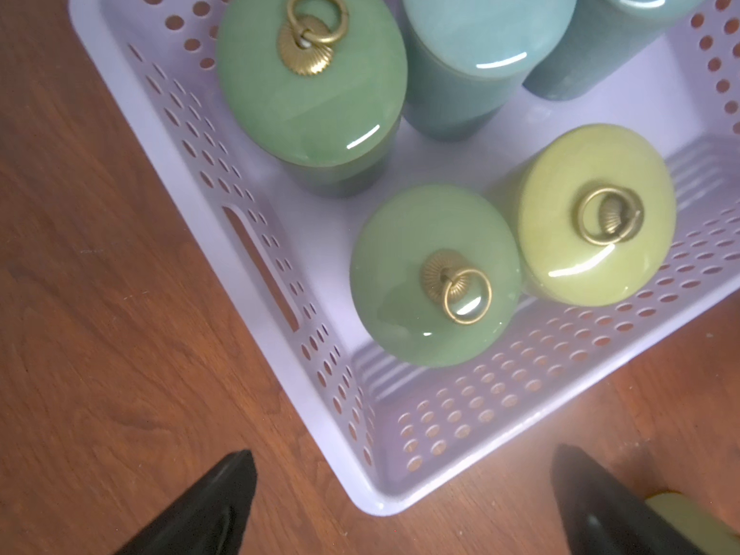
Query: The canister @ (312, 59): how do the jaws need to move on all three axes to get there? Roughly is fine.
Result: Left by 4 centimetres, up by 10 centimetres, forward by 9 centimetres
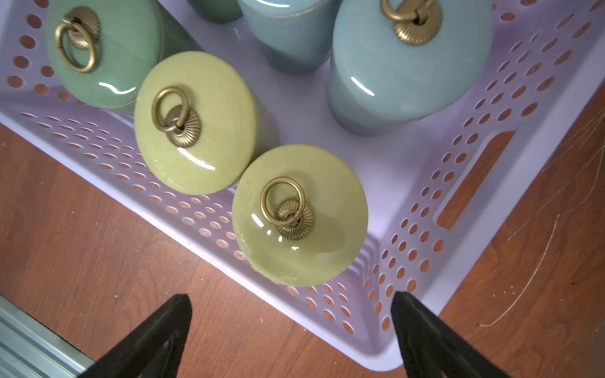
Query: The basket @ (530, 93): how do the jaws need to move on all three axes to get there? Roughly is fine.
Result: Right by 14 centimetres, up by 8 centimetres, forward by 8 centimetres
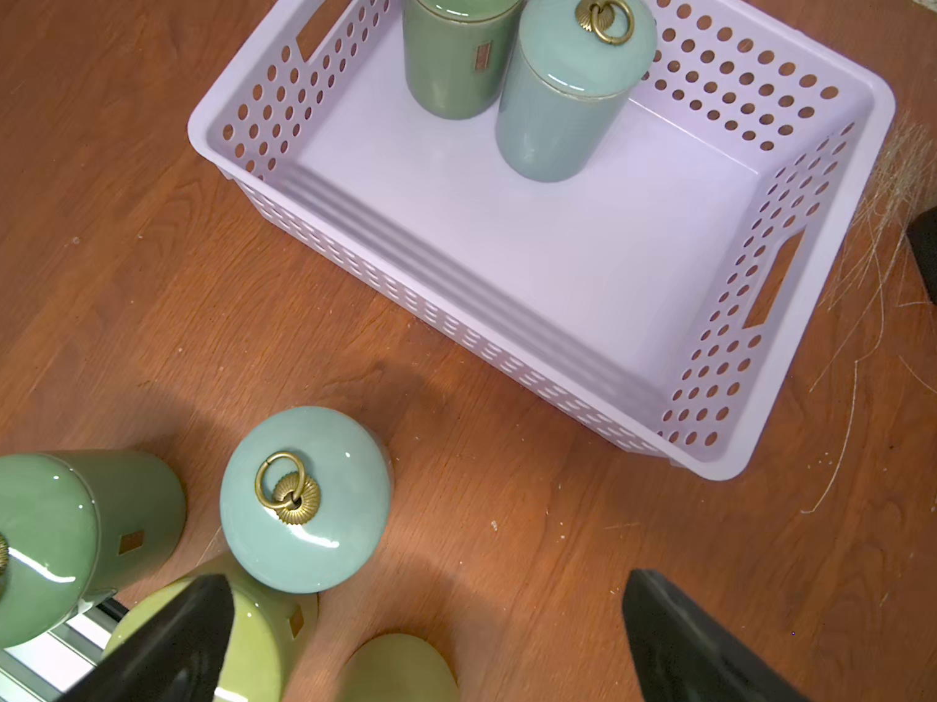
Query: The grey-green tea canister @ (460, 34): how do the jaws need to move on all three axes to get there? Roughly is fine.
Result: Right by 2 centimetres, up by 14 centimetres, forward by 24 centimetres
